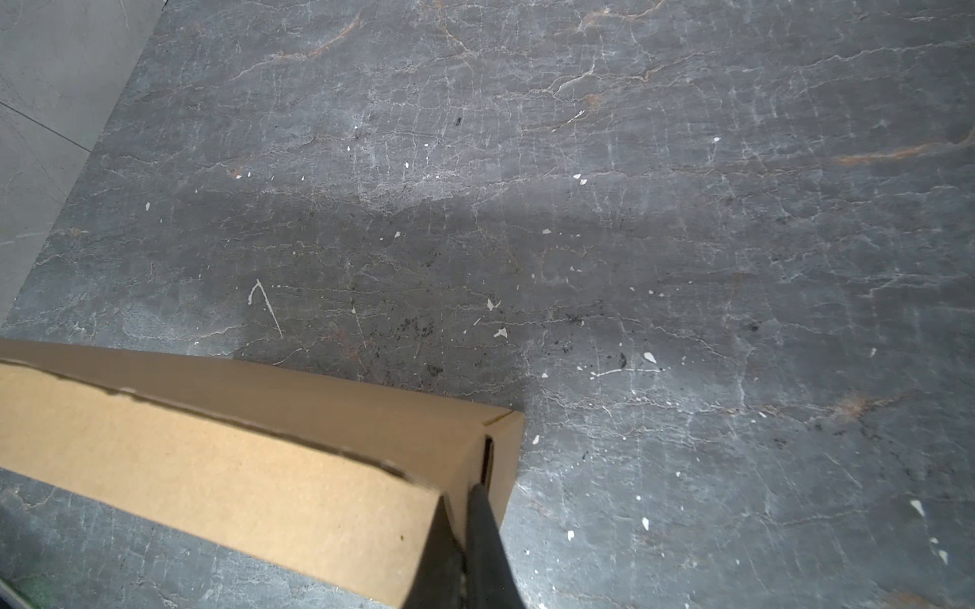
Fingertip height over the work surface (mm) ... 178
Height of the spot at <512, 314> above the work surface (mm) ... 0
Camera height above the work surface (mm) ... 280
